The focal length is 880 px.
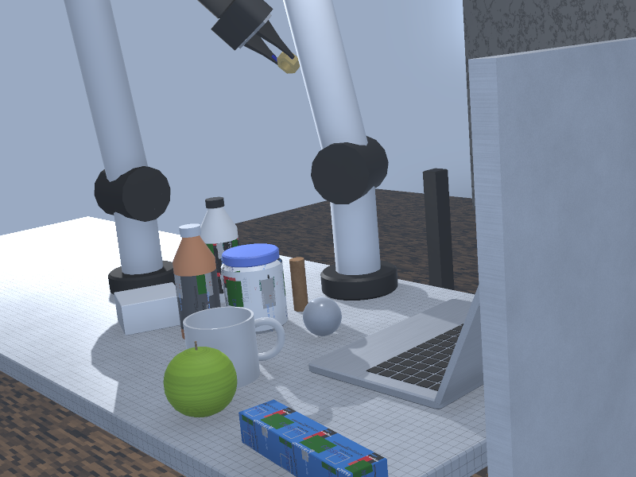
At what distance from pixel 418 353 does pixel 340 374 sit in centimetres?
10.7

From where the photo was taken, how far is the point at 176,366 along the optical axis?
0.96 metres

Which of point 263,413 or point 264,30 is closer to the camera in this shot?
point 263,413

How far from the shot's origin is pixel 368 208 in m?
1.36

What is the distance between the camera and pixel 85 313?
4.674 feet

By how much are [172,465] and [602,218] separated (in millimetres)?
548

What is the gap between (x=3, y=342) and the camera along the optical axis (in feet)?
4.32

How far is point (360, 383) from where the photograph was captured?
1028 mm

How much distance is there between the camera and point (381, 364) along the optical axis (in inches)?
41.78

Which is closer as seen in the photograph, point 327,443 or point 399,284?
point 327,443

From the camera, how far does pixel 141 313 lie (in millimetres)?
1297

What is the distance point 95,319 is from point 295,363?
1.379ft

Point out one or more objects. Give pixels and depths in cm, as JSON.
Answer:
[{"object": "nut", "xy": [288, 63], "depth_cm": 167.9}, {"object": "cylinder", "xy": [298, 283], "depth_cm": 132.4}, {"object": "bottle", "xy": [195, 274], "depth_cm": 122.2}, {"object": "box", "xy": [147, 308], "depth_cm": 129.9}]

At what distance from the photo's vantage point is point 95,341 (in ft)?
4.21

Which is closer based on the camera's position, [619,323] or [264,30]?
[619,323]

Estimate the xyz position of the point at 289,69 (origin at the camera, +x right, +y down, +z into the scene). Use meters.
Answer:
(-0.055, -0.327, 1.700)

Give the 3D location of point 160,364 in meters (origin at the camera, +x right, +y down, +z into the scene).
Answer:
(-0.209, 0.167, 1.165)

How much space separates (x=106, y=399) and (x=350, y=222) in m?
0.48
